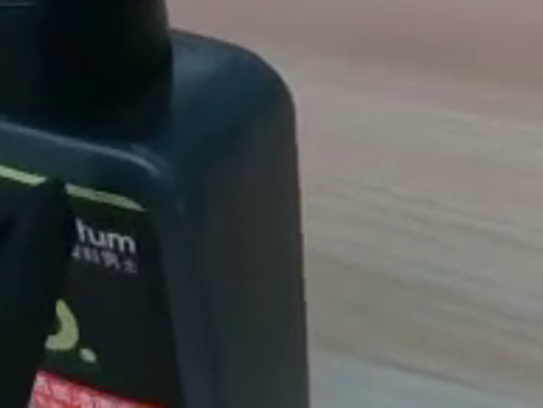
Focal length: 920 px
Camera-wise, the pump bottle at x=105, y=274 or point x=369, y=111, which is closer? pump bottle at x=105, y=274
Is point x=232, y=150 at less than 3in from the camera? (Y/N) N
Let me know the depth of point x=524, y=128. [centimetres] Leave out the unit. 31.1
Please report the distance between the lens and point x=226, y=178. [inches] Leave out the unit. 5.7
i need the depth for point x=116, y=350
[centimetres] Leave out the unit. 15.8
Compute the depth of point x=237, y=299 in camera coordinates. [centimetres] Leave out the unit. 15.6
